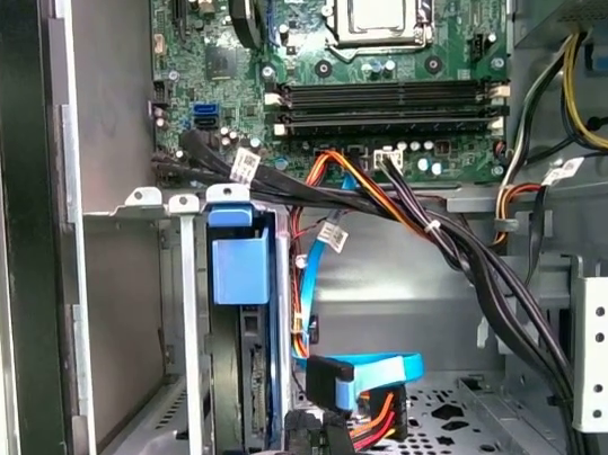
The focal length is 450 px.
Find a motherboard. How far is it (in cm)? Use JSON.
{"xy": [370, 70], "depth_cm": 30.7}
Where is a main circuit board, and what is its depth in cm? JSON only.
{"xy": [204, 70], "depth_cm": 31.3}
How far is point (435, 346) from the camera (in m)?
0.338
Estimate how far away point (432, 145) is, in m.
0.301
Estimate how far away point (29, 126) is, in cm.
16.3
